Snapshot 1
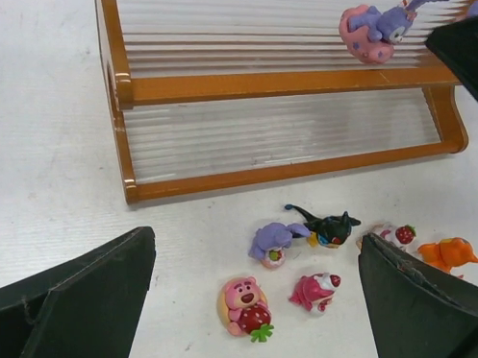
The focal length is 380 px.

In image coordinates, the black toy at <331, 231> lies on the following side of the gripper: right.
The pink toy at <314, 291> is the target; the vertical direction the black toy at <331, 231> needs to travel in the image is down.
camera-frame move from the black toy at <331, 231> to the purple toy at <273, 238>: 6.5 cm to the left, 0.5 cm down and 2.5 cm back
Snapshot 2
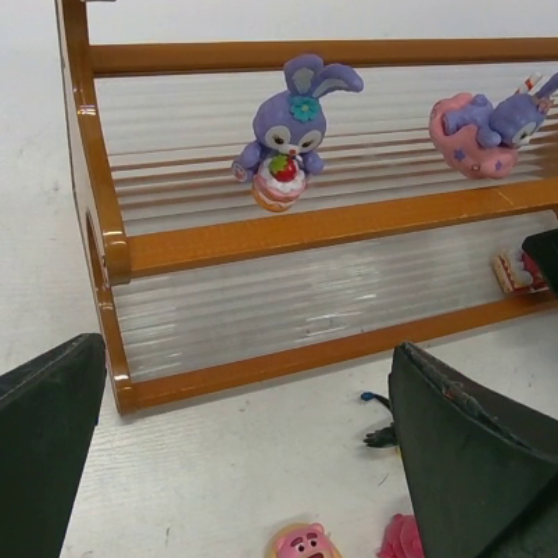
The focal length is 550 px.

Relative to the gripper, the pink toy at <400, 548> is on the right.
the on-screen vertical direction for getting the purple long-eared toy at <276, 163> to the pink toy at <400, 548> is down
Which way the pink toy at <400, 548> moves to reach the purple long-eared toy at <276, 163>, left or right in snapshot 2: left.
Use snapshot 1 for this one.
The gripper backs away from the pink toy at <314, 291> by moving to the left.
